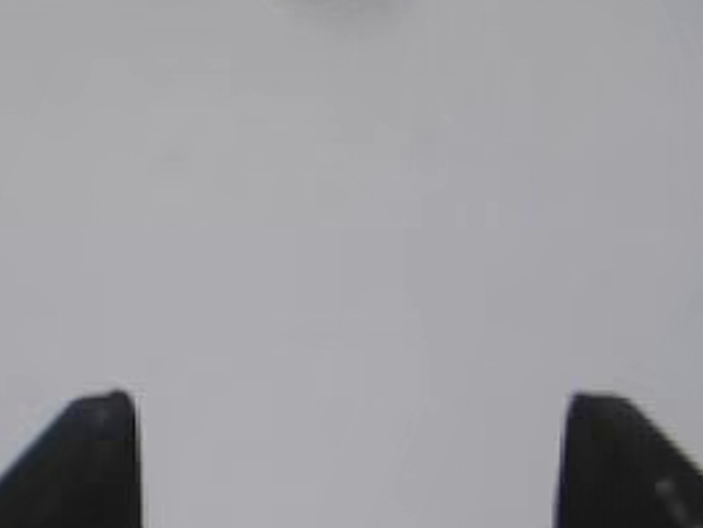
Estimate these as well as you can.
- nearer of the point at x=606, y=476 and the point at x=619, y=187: The point at x=606, y=476
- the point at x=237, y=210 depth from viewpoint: 17 in
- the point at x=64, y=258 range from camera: 17 in
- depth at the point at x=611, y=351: 16 in
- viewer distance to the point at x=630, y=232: 17 in
